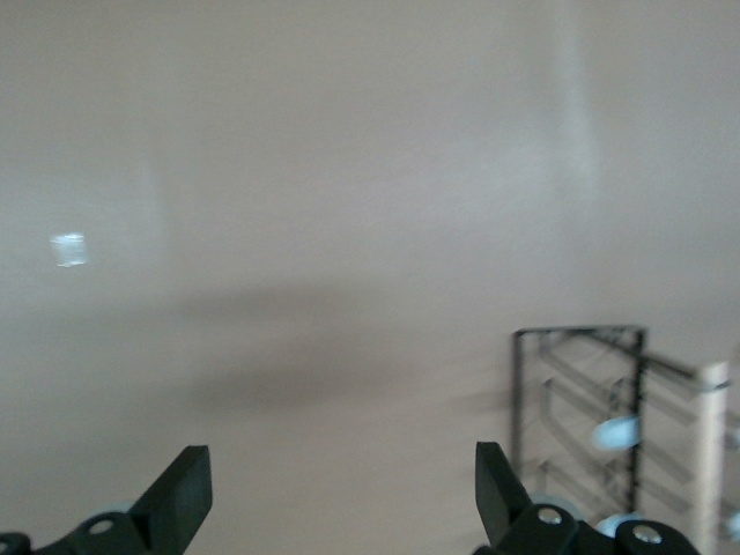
**Question:** depth of point (57,184)
Report lengths in inches. Tell me briefly.
**Answer:** Roughly 16.7 inches from the viewpoint.

**Question:** Guess how far point (63,182) is from the lens. Report lengths in inches. Tell me briefly.
**Answer:** It's about 16.7 inches away.

**Question:** How far does the camera sit from point (495,396)? Report lengths in inches. Tell me briefly.
**Answer:** Point (495,396) sits about 18.2 inches away.

**Question:** How far off is point (71,372) from whoever took this picture? Report lengths in inches. Tell me briefly.
**Answer:** Roughly 17.4 inches.

**Question:** Point (179,52): more than 40 inches from the lens or not?
**Answer:** Nope

**Question:** What distance separates point (272,222) from the camera? Report lengths in inches. Tell me briefly.
**Answer:** Somewhere near 17.2 inches.

**Question:** How far apart are point (179,52) and point (63,182) in real space, point to point? Report lengths in inches. Tell me briefly.
**Answer:** About 6.5 inches.

**Question:** distance camera point (195,363)
Report lengths in inches. Tell me briefly.
**Answer:** Point (195,363) sits about 17.6 inches away.

